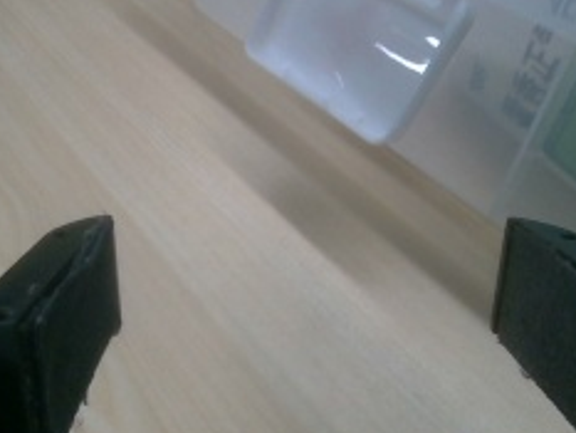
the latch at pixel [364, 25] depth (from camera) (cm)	17
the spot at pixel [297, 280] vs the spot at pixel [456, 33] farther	spot at pixel [297, 280]
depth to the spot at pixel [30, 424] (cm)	7
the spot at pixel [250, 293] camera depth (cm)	20
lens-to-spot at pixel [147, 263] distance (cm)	21
